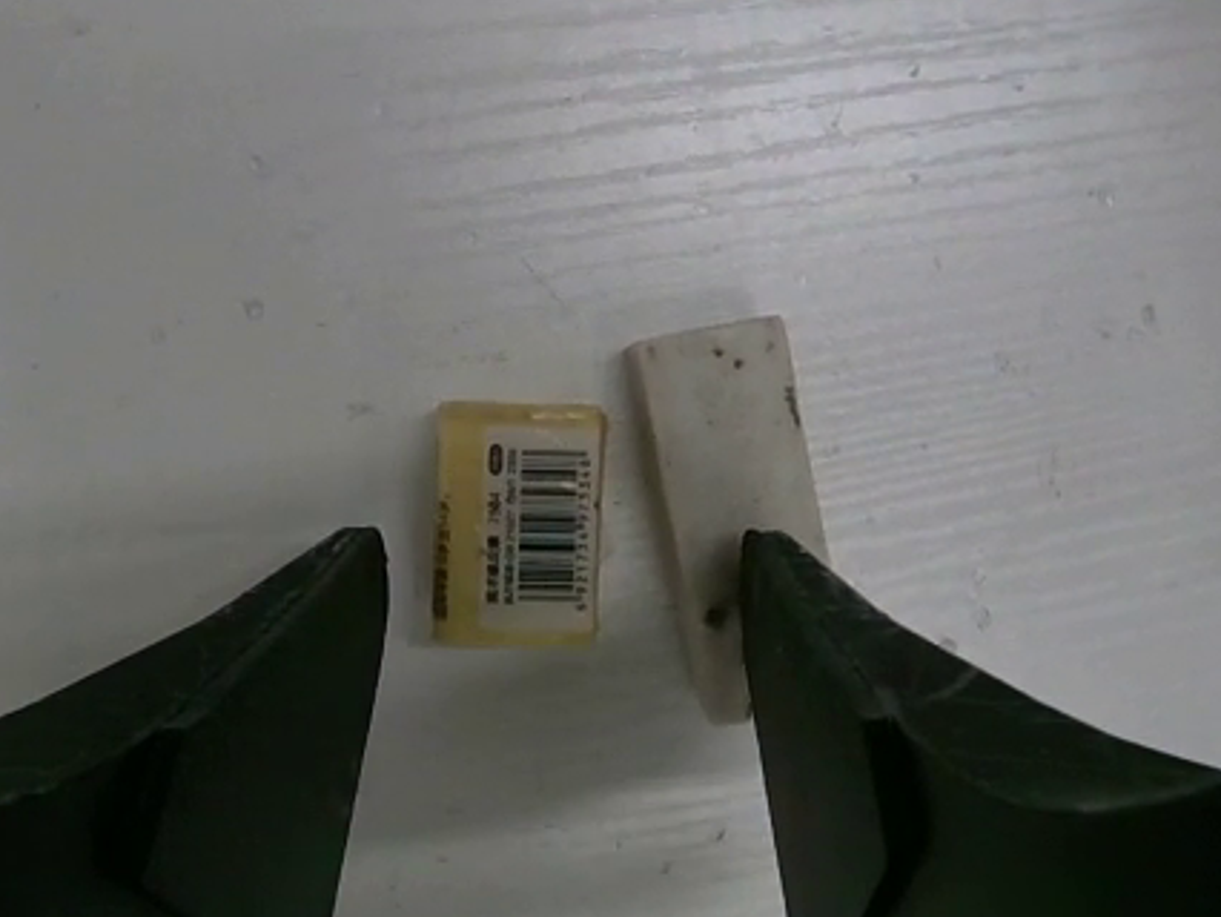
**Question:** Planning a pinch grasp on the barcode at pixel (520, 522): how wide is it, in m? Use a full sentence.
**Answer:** Width-wise, the barcode at pixel (520, 522) comes in at 0.010 metres.

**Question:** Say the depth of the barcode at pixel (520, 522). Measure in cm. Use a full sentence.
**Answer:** Along the camera's viewing axis, the barcode at pixel (520, 522) is 14.6 centimetres out.

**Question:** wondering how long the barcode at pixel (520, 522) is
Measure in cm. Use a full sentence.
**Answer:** From one end to the other, the barcode at pixel (520, 522) is roughly 2.0 centimetres.

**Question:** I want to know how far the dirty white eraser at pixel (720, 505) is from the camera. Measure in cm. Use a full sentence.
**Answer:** The dirty white eraser at pixel (720, 505) is at a depth of 15.0 centimetres.

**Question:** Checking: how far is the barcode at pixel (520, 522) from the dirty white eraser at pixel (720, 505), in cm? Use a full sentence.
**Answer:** distance from the barcode at pixel (520, 522) to the dirty white eraser at pixel (720, 505) is roughly 2.7 centimetres

